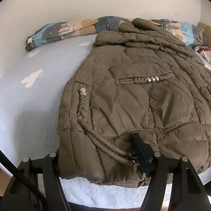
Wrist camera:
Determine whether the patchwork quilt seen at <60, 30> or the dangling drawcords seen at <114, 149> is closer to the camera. the dangling drawcords
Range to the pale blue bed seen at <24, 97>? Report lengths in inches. approximately 8 in
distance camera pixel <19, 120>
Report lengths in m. approximately 0.16 m
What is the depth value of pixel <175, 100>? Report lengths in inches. approximately 5 in
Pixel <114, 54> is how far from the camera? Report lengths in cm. approximately 23 cm
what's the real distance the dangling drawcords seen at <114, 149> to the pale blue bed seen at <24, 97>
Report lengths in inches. approximately 10 in
